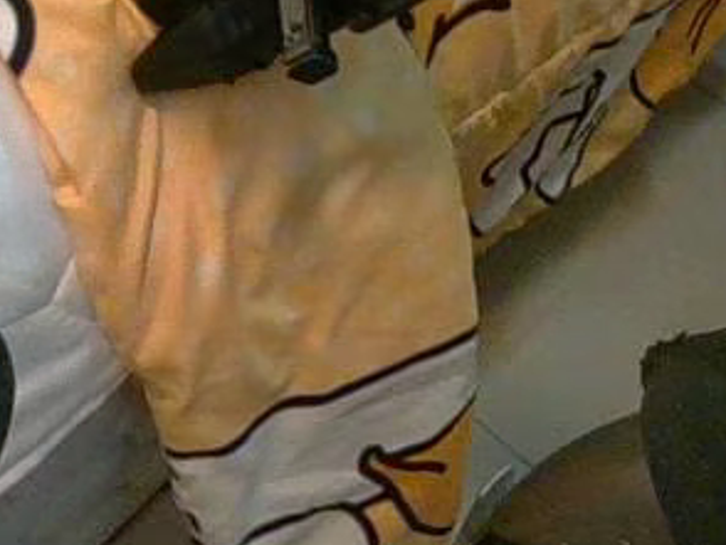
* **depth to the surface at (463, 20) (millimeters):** 448
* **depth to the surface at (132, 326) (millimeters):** 350
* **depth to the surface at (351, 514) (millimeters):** 460
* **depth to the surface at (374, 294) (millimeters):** 399
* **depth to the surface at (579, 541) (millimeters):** 474
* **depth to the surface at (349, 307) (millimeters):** 394
